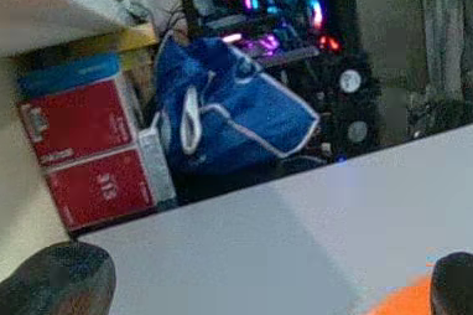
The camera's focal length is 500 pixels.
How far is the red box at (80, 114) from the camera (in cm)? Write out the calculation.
True size ≈ 10.3 cm
Edges: (73, 90), (92, 155)
Size in the image = √((92 - 73)² + (155 - 90)²) = 68 px
Depth = focal length · true size / size in the image = 500 · 10.3 / 68 = 75.7 cm
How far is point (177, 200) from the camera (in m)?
0.864
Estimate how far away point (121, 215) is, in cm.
83.1
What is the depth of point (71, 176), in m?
0.803
